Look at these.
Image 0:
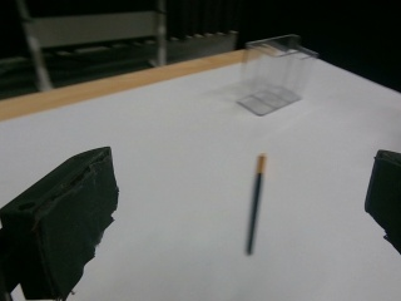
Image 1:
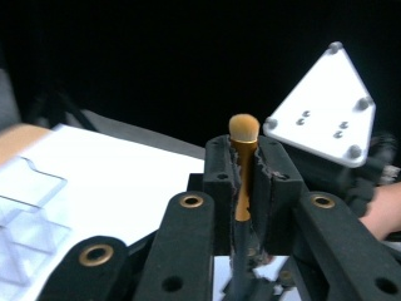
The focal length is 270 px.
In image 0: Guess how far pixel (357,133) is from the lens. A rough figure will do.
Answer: 0.43 m
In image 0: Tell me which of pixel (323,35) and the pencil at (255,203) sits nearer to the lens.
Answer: The pencil at (255,203)
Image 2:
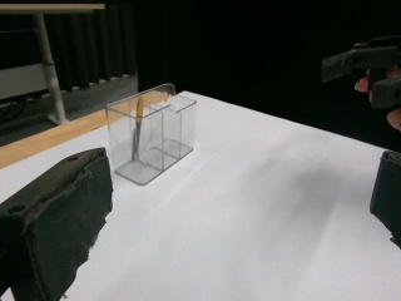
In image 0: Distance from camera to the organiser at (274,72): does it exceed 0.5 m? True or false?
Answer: False
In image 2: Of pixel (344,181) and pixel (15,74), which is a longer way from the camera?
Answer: Pixel (15,74)
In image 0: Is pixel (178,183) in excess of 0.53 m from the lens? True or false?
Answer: False
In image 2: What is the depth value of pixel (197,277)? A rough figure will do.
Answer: 0.26 m
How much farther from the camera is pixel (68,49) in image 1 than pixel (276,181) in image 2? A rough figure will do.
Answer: 1.02 m
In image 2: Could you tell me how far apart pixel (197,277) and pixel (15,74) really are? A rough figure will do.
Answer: 1.71 m
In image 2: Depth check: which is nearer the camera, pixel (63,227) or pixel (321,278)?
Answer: Pixel (63,227)
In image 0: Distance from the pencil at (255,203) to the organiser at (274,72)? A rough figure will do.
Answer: 0.21 m
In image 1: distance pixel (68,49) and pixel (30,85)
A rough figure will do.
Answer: 0.26 m
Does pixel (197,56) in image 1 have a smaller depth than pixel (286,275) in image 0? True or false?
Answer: False
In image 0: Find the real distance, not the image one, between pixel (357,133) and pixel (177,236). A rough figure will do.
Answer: 0.35 m
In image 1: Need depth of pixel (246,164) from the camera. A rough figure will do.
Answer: 0.10 m
